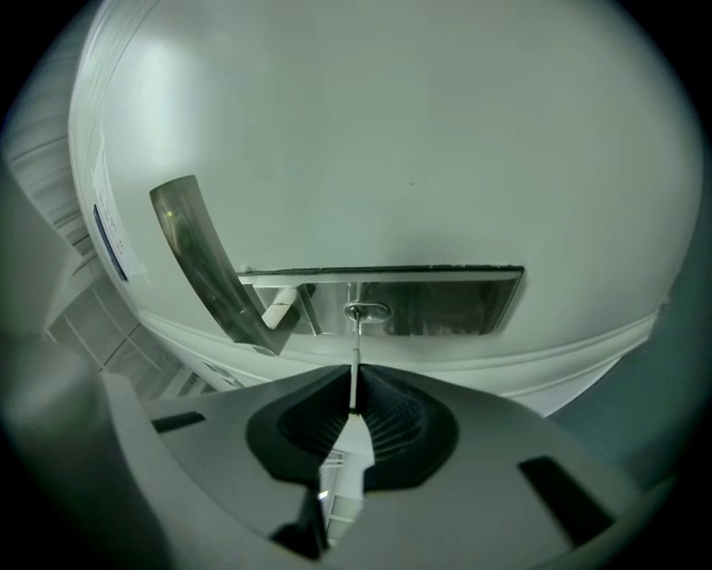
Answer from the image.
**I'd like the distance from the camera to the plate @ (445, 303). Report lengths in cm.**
About 12.6 cm.

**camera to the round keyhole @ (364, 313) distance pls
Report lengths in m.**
About 0.139 m.

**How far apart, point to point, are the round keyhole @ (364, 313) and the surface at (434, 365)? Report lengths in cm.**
About 13.2 cm.

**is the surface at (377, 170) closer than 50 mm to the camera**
No.

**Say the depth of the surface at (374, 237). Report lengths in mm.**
About 114 mm.

